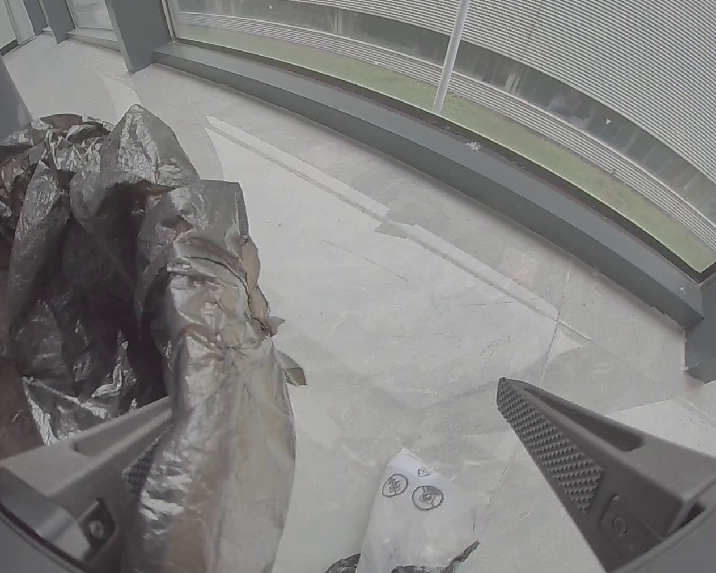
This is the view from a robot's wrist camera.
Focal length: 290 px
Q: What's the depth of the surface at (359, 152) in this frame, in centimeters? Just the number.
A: 45.1
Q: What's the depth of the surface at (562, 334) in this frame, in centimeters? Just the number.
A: 33.1
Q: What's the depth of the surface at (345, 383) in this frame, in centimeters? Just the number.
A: 29.8
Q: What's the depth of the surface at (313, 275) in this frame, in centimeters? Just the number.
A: 34.9
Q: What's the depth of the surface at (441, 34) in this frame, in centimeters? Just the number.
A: 32.5
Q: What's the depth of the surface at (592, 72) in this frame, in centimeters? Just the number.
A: 25.3
